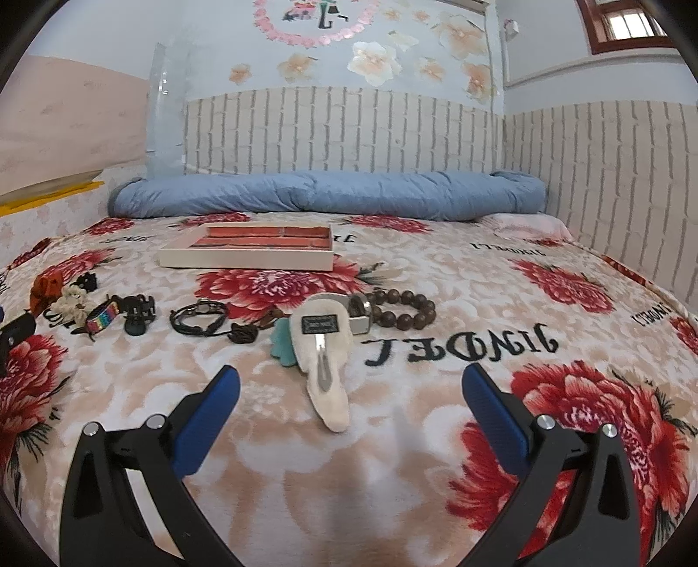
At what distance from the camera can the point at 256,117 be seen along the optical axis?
45.79 inches

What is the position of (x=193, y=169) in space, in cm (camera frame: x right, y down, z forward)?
(-88.8, -66.8, 124.0)

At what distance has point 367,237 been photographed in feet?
2.197

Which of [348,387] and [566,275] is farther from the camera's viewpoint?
[566,275]

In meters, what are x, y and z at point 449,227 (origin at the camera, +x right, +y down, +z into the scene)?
(0.358, -0.213, 0.905)

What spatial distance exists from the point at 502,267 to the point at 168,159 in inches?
66.59

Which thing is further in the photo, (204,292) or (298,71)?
(298,71)

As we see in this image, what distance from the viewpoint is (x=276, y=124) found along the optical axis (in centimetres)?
119.4

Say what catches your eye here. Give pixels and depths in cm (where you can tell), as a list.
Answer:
- beige blanket [392, 458]: 14.4 cm
- pale blue wall [108, 39]
- wood-framed window [628, 26]

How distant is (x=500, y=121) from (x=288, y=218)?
4.566ft

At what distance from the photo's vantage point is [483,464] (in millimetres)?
129

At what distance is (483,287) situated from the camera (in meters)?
0.411

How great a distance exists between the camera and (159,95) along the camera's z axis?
3.207ft

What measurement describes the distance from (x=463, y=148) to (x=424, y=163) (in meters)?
0.266

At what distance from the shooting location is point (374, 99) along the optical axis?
116.4 cm

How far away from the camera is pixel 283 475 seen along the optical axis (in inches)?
5.00

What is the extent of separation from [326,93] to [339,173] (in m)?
0.551

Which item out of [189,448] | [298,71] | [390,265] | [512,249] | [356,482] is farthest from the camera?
[298,71]
